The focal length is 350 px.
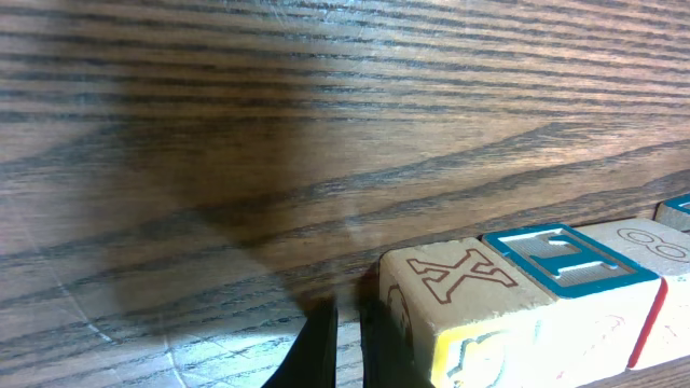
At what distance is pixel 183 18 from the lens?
0.202 ft

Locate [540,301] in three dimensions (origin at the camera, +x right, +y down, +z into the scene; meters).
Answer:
(0.042, 0.023, 0.074)

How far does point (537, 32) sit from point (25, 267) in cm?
12.2

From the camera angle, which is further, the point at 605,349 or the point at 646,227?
the point at 646,227

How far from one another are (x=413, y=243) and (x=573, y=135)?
0.053 meters

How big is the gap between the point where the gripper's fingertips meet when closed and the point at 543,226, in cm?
6.5

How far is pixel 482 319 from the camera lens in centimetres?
7.0

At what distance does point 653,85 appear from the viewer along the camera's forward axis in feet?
0.317

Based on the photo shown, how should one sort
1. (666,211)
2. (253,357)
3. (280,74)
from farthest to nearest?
(666,211)
(253,357)
(280,74)

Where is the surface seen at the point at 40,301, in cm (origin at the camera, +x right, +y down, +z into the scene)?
(-6.4, 2.2, 7.3)

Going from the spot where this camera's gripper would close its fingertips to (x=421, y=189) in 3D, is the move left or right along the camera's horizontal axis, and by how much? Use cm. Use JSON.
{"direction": "right", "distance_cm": 2.0}

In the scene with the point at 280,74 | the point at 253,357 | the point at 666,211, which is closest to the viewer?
the point at 280,74

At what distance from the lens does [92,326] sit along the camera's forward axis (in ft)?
0.256

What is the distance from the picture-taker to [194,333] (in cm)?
8.6

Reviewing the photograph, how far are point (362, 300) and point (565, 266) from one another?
0.052 m

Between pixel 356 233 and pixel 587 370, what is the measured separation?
66 millimetres

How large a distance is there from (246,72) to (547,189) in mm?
87

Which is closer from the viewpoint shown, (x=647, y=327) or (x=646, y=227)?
(x=647, y=327)

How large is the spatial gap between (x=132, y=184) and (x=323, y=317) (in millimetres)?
50

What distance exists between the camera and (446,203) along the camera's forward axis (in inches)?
3.63

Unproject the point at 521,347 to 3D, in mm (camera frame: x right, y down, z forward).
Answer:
(38, 33, 75)

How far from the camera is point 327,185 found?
0.081 metres

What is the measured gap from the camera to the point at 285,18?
2.60 inches

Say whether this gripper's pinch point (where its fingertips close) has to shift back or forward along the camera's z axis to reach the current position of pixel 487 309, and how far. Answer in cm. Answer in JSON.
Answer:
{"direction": "back", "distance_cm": 2.3}

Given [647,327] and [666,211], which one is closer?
[647,327]

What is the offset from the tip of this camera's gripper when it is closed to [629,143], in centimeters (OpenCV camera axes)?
(8.4, -4.9, 0.7)

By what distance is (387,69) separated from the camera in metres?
0.075
